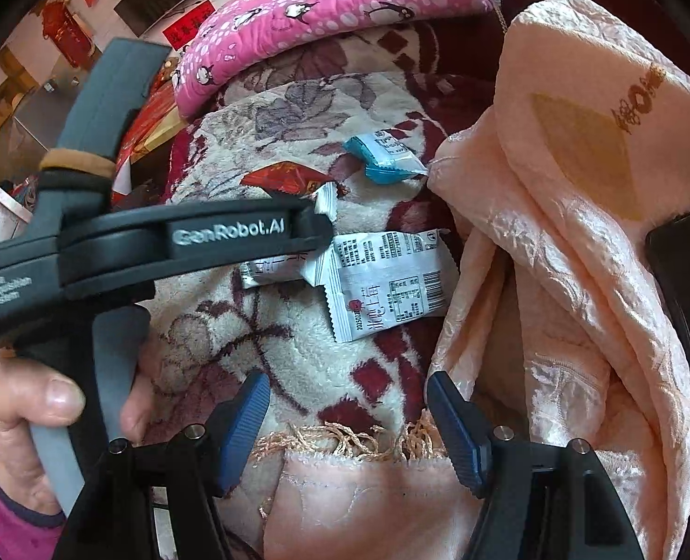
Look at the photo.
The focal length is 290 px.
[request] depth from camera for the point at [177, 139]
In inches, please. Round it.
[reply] 15
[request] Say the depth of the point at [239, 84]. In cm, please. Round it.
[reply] 35
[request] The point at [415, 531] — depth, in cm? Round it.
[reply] 9
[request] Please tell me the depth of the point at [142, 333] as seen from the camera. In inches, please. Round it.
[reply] 4
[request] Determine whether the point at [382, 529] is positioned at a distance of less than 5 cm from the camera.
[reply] No.
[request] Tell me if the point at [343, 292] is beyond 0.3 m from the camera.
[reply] No.
